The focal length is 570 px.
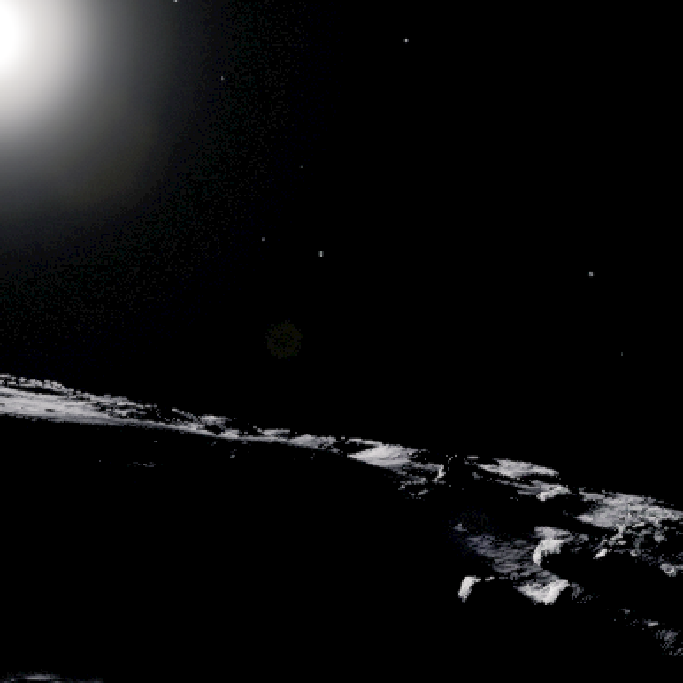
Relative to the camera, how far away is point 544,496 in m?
47.4

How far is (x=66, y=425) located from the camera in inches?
1789

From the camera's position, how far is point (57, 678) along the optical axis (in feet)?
58.8

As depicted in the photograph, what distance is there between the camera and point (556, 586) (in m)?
30.1
